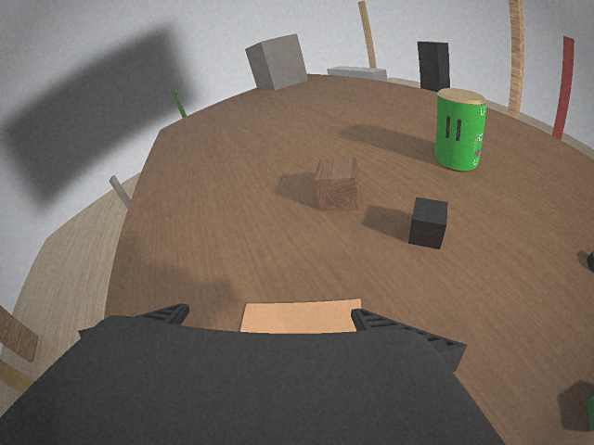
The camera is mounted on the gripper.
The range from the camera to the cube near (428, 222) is 202 mm.
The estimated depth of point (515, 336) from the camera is 127 mm.
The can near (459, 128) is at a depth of 252 mm.
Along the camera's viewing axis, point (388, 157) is 362 mm out.
